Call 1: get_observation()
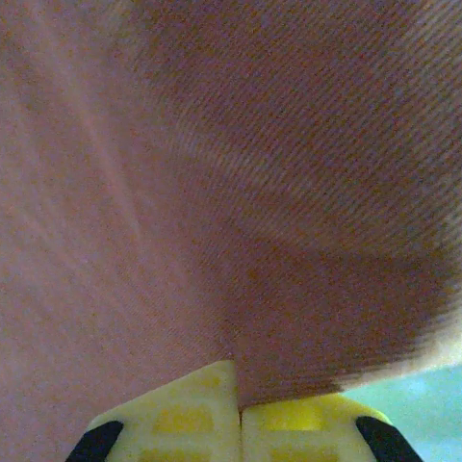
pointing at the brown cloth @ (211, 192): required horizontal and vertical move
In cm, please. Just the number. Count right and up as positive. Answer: [-0.7, 4.4]
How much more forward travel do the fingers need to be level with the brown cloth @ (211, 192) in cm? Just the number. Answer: 1.3
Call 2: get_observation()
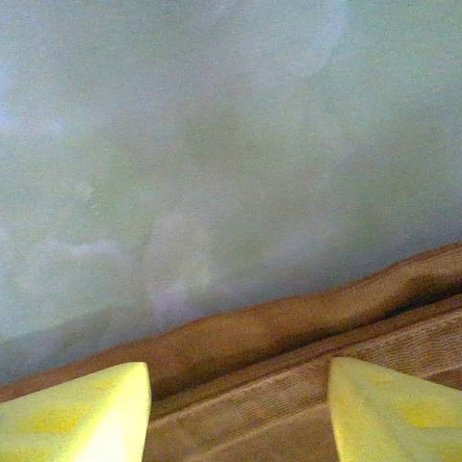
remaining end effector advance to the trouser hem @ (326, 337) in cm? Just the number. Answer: 0.5
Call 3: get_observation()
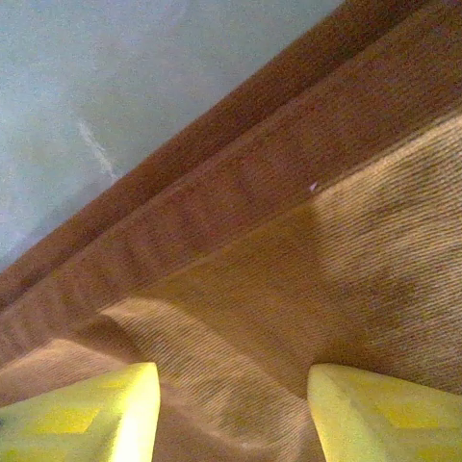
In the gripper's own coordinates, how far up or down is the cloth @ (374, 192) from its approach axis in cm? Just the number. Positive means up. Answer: 5.2
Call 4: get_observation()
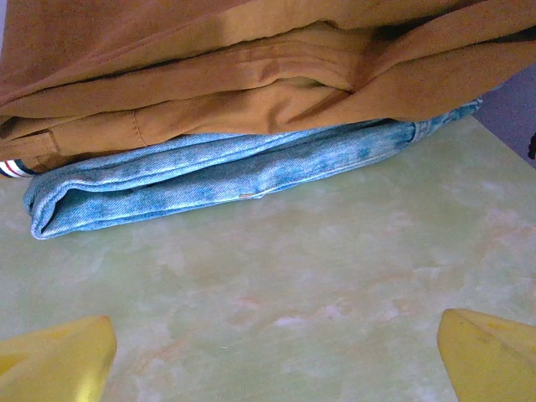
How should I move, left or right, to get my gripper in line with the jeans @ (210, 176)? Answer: left
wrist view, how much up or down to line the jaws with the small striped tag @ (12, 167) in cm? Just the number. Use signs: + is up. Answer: 0.6
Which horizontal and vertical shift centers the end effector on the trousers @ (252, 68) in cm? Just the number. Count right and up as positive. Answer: [-1.3, 6.3]
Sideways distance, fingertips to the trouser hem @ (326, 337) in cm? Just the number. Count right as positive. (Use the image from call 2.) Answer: 2.2
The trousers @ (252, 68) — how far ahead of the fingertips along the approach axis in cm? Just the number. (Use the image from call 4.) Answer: 14.2
